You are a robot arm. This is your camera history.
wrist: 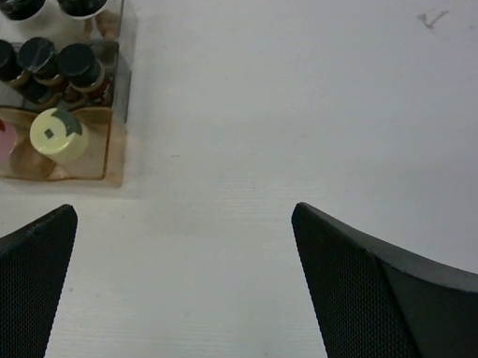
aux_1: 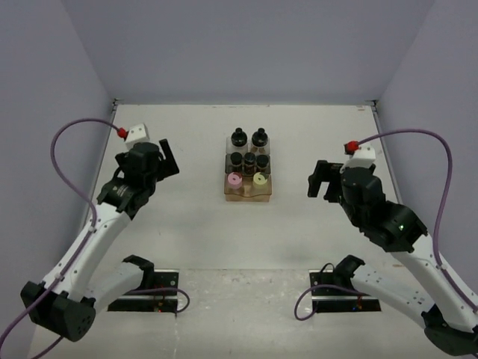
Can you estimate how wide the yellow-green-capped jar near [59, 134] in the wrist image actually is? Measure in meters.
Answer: Roughly 0.057 m.
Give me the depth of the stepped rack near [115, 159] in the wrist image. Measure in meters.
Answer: 0.409 m, roughly.
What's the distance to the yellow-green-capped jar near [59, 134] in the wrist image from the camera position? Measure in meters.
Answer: The yellow-green-capped jar near [59, 134] in the wrist image sits about 0.345 m away.
